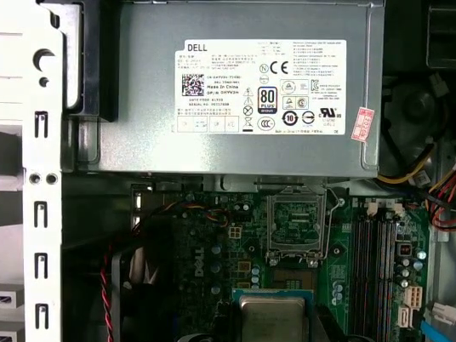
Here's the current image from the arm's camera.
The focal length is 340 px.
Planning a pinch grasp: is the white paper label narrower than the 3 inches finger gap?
yes
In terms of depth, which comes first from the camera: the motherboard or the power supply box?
Looks like the power supply box.
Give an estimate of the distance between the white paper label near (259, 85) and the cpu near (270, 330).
I get 4.5 inches.
